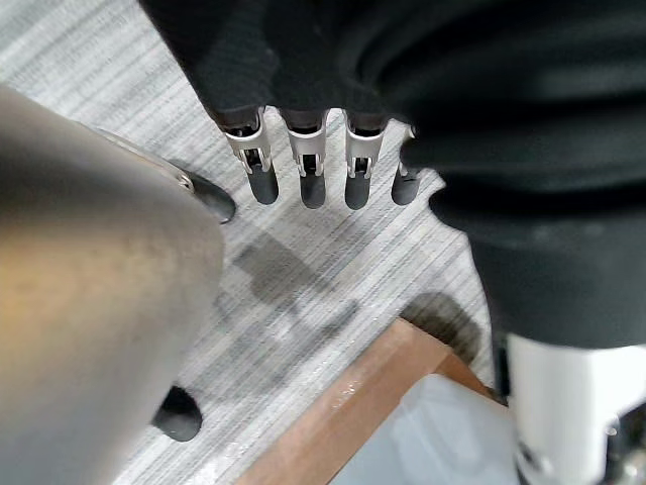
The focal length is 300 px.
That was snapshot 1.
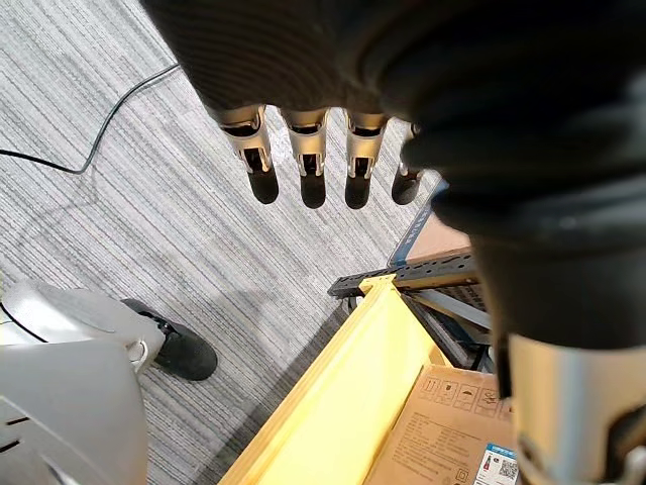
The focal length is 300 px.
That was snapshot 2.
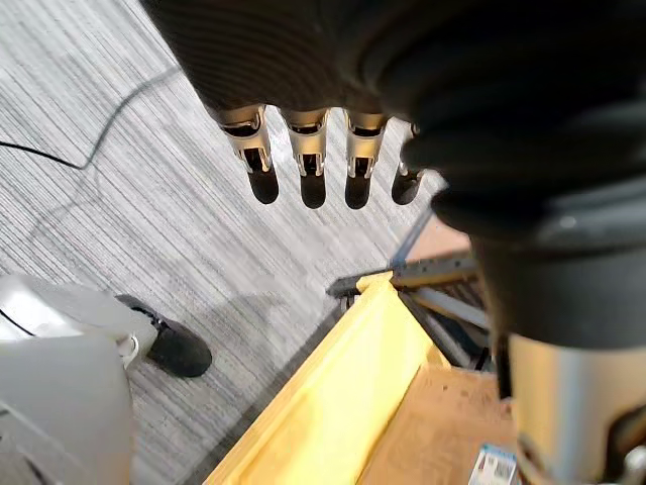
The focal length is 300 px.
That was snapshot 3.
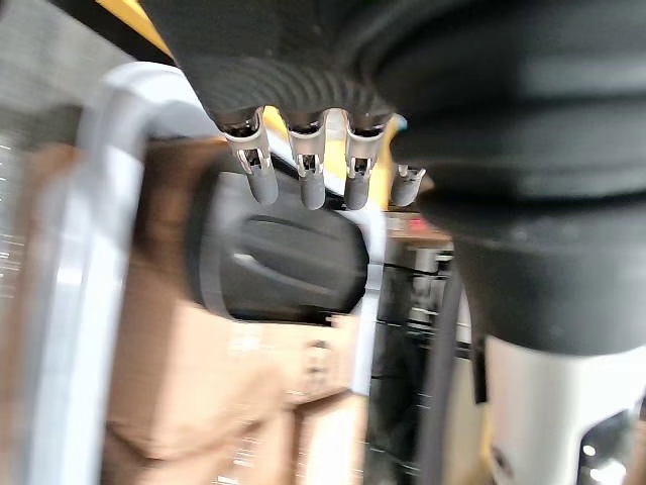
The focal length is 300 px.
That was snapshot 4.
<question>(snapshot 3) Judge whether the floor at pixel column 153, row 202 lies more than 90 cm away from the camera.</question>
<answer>no</answer>
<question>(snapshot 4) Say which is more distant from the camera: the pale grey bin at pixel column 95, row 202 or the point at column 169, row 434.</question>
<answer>the point at column 169, row 434</answer>
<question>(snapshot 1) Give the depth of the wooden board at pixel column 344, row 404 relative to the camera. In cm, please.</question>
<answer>52.5 cm</answer>
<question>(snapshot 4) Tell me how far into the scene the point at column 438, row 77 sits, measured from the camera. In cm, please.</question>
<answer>5.0 cm</answer>
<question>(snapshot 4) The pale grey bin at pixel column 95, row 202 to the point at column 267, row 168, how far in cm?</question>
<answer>11.4 cm</answer>
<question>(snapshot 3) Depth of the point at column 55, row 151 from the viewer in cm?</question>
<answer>50.1 cm</answer>
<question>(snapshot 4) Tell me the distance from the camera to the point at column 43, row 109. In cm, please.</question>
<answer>51.4 cm</answer>
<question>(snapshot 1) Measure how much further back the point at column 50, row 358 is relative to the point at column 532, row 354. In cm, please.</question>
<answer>4.4 cm</answer>
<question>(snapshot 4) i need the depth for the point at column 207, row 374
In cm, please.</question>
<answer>23.8 cm</answer>
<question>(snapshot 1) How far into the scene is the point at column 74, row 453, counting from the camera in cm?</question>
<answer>12.2 cm</answer>
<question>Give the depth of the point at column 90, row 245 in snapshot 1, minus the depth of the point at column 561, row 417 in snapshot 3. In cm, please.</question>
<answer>6.8 cm</answer>
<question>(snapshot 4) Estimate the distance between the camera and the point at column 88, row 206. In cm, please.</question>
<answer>17.9 cm</answer>
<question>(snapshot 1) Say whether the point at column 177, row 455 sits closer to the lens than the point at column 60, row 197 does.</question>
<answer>no</answer>
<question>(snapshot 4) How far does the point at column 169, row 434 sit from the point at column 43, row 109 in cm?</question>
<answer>61.1 cm</answer>
